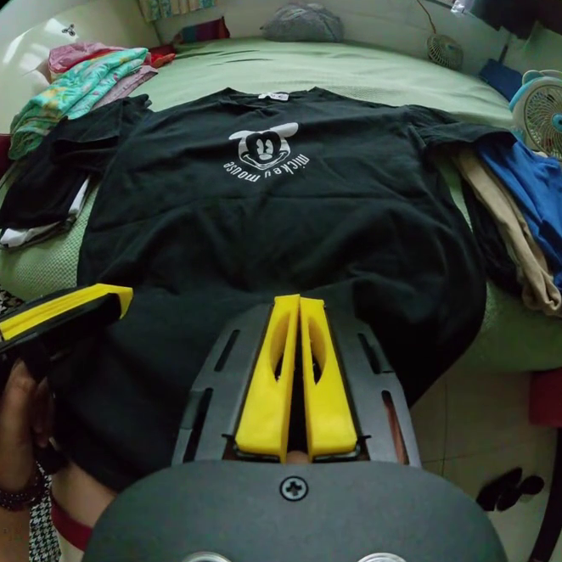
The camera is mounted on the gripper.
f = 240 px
**Would you say pixel column 383, row 275 sits under 50 cm away from the camera?**
Yep

**Out of pixel column 328, row 141 and pixel column 417, row 269, which one is the farther away?**
Pixel column 328, row 141

**Which object has the greater depth, pixel column 491, row 200 or pixel column 326, row 429?**
Pixel column 491, row 200

**So how far is pixel column 445, row 177 from pixel column 491, row 200?**
8.9 cm

**what is distance of pixel column 445, row 177 to the camera**
29.5 cm

**need distance pixel column 211, row 431 to pixel column 328, row 141**
40.4 cm

**What distance is pixel column 211, row 431 from the camera at?**
5.8 cm

